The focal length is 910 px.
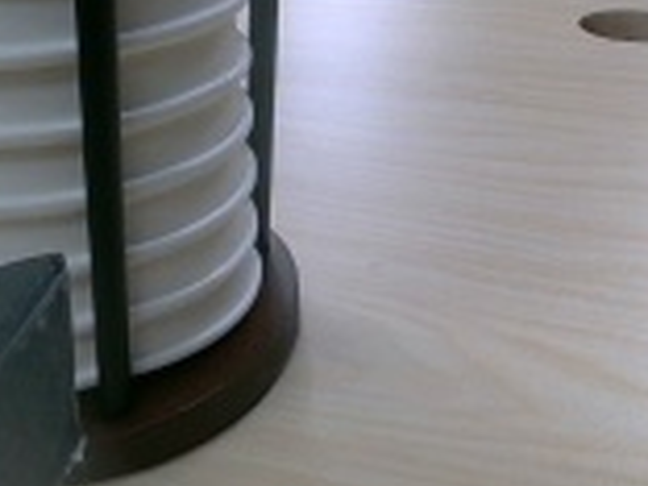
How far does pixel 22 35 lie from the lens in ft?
0.48

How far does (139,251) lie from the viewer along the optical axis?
0.556ft

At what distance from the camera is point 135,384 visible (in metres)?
0.18

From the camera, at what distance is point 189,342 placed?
18.7cm

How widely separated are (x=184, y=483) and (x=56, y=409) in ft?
0.30

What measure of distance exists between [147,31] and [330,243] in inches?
4.54

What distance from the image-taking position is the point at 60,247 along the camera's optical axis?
0.16 meters

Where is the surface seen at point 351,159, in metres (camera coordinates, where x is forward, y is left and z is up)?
(0.305, -0.009, 0.028)

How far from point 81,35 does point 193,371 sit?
0.08 metres

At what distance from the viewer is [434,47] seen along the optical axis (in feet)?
1.30

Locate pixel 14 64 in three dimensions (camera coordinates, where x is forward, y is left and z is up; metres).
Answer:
(0.146, 0.050, 0.029)

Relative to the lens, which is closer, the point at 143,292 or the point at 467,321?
the point at 143,292

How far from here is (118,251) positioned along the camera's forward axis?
161 mm

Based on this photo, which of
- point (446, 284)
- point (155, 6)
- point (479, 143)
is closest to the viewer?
point (155, 6)

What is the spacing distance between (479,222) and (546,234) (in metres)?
0.02

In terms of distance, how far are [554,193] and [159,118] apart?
0.508 feet

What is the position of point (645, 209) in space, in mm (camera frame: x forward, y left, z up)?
(268, -95, 10)

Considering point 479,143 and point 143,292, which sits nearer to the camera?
point 143,292

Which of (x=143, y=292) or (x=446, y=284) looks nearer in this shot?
(x=143, y=292)

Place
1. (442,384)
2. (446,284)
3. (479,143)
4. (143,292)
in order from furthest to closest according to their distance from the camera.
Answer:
(479,143)
(446,284)
(442,384)
(143,292)

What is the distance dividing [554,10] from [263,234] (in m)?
0.27

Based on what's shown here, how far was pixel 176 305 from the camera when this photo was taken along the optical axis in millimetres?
180

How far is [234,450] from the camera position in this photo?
0.19m
